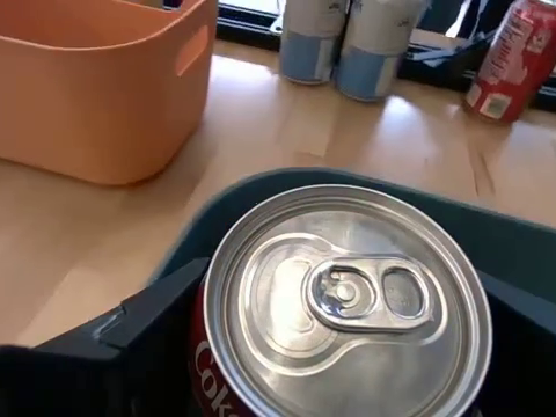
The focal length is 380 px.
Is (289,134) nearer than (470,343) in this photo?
No

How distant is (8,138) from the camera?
268 mm

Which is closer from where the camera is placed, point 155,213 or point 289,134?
point 155,213

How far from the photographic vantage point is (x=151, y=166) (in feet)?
0.947

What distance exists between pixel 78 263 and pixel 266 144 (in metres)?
0.187

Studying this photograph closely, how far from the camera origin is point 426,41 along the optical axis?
554 mm

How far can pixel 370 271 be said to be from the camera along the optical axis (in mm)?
79

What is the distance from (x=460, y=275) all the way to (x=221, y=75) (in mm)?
396

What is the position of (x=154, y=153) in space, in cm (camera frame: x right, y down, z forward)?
(-9.3, -4.2, 28.4)

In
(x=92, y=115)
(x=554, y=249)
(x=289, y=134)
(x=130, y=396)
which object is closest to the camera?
(x=130, y=396)

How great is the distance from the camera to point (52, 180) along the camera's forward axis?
0.956 feet

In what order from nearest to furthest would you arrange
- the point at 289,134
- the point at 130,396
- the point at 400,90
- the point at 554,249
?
the point at 130,396, the point at 554,249, the point at 289,134, the point at 400,90

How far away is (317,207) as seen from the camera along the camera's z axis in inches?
3.53

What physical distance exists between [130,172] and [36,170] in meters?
0.083

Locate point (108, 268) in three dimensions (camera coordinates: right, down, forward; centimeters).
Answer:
(-11.2, 3.9, 24.6)

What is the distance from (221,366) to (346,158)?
11.89 inches

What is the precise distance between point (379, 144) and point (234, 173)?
0.149 meters

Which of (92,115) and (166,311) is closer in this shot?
(166,311)

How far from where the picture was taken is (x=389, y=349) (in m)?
0.070

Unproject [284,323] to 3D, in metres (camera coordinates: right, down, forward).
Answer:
(0.001, 0.023, 0.073)

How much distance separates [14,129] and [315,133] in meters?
0.247

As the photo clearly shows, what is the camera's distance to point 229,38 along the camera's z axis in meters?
0.487

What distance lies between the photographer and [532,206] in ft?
1.089
